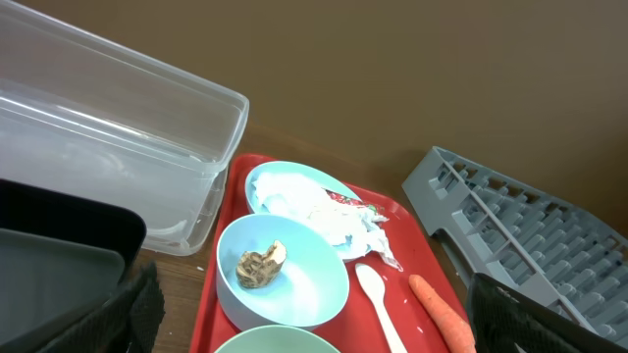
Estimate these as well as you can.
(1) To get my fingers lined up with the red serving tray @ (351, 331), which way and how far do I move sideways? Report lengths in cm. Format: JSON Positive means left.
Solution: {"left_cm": -3.6}
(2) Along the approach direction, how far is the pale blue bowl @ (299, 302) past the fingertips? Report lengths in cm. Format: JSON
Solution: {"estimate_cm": 14.5}
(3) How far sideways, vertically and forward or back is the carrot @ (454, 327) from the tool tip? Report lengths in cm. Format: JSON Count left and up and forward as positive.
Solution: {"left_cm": -14.8, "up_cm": -21.6, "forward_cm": 15.8}
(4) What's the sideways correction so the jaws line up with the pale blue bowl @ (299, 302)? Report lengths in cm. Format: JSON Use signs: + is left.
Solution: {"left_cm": 1.3}
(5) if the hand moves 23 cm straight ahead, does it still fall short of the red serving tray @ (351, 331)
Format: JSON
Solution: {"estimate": false}
